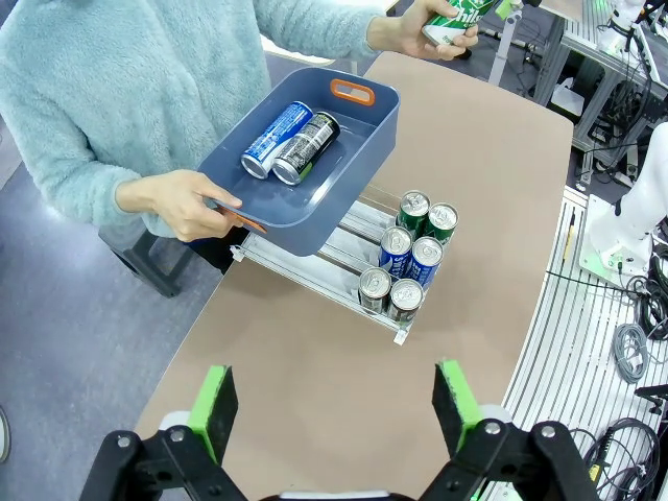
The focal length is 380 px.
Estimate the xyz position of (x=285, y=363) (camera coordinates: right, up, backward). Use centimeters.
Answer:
(-9.1, -20.2, -66.9)

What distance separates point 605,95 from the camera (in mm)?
1396

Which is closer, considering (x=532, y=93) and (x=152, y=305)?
(x=152, y=305)

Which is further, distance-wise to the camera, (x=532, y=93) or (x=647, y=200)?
(x=532, y=93)

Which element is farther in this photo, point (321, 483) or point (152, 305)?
point (152, 305)

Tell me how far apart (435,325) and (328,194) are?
1.186 feet

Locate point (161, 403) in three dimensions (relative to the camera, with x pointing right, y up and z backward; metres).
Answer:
(-0.342, -0.294, -0.647)

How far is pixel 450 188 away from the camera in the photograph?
792 mm

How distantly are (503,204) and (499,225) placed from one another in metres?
0.059

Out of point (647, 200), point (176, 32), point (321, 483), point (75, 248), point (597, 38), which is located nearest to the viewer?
point (176, 32)

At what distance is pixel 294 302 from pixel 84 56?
562mm

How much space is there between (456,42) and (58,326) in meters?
2.178

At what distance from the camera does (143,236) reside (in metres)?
1.371

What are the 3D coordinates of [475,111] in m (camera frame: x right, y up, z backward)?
(0.364, 0.370, -0.881)

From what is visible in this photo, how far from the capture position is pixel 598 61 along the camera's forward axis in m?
1.260

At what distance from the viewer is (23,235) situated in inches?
75.86

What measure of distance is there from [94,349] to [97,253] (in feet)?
1.791

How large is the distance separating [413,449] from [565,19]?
1.961 meters

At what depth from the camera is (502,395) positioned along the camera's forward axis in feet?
2.017

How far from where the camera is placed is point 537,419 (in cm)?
70.4

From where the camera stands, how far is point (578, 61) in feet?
5.783

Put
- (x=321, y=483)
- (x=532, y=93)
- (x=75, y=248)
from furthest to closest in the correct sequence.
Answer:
1. (x=532, y=93)
2. (x=75, y=248)
3. (x=321, y=483)

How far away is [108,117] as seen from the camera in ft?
1.544
